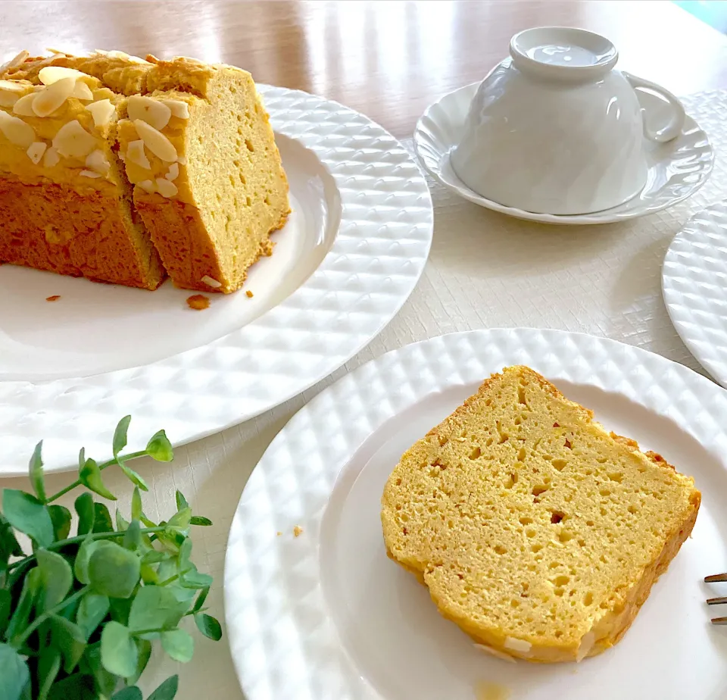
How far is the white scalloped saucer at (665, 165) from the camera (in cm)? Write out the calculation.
Edge pixels: (415, 148), (713, 161)
True size ≈ 14.1 cm
Apparent size = sqrt((713 - 415)^2 + (161 - 148)^2) = 298 px
Focal length ≈ 1210 px
Distance from the camera = focal length * true size / apparent size = 1210 * 14.1 / 298 = 57.3 cm
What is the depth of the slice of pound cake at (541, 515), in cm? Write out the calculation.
Edge pixels: (412, 444), (645, 601)
True size ≈ 9.7 cm
Apparent size = sqrt((645 - 412)^2 + (601 - 444)^2) = 281 px
Distance from the camera = focal length * true size / apparent size = 1210 * 9.7 / 281 = 41.8 cm
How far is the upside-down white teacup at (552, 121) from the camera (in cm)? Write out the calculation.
Edge pixels: (610, 41), (501, 205)
True size ≈ 8.7 cm
Apparent size = sqrt((610 - 501)^2 + (205 - 41)^2) = 197 px
Distance from the camera = focal length * true size / apparent size = 1210 * 8.7 / 197 = 53.4 cm
